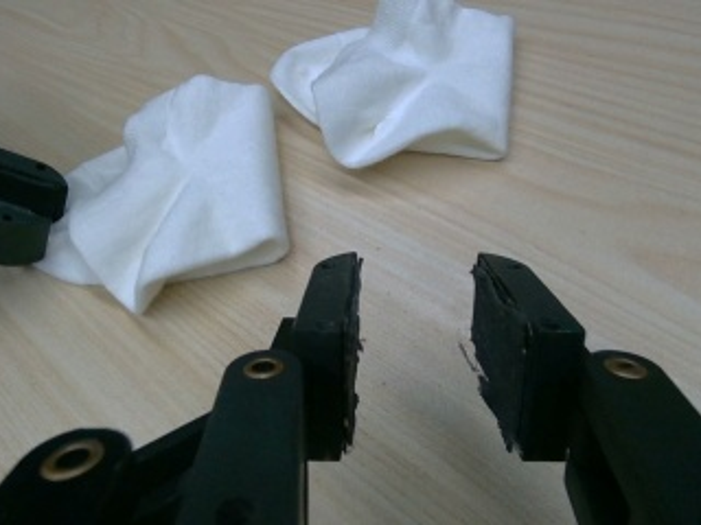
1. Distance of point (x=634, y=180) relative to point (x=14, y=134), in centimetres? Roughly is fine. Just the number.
28
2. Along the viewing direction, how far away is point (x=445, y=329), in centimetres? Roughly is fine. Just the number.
14
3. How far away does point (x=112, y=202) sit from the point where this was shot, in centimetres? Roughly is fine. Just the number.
17
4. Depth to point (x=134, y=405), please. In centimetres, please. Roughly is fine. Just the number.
15
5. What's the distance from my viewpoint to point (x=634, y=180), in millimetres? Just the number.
161
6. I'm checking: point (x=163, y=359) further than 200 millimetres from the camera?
Nope.
